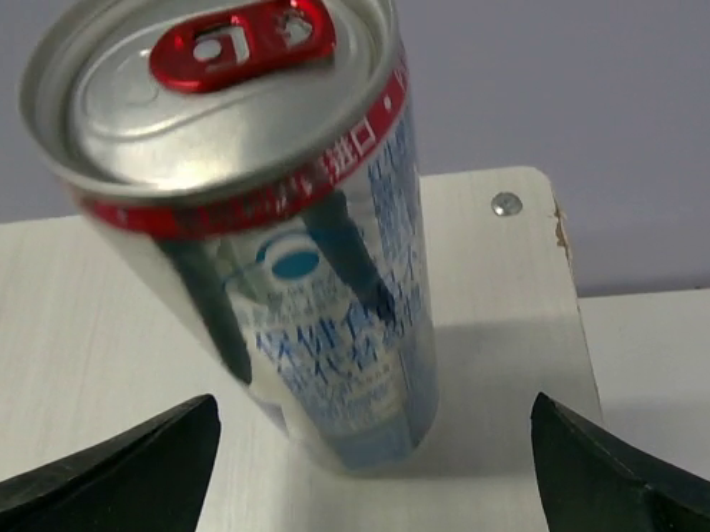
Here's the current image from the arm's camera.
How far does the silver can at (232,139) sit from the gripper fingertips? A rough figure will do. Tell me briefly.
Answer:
10 centimeters from the fingertips.
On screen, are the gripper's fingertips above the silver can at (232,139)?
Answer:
No.
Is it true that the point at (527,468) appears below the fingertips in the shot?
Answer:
Yes.
